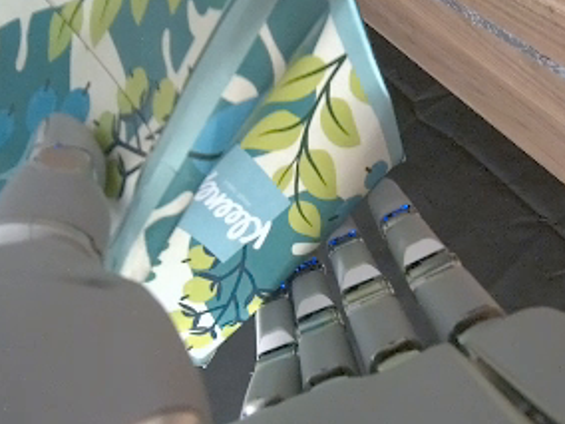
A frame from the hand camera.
pixel <454, 184> depth ... 68.7cm
excess range of pixel <454, 116> relative to pixel <510, 253> ... 12.6cm
camera range to pixel <486, 251> ... 62.2cm
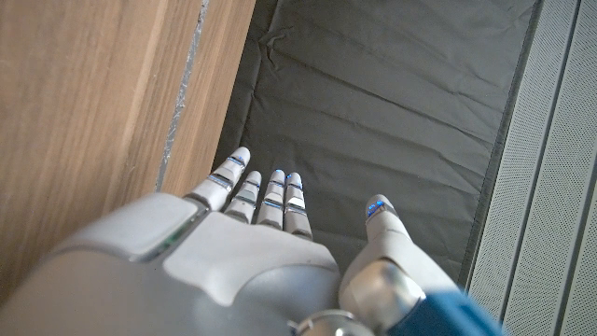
pixel <306, 154> depth ... 55.2cm
excess range of pixel <366, 190> relative to pixel <232, 37> ... 18.0cm
camera range to pixel <100, 269> ... 4.8cm
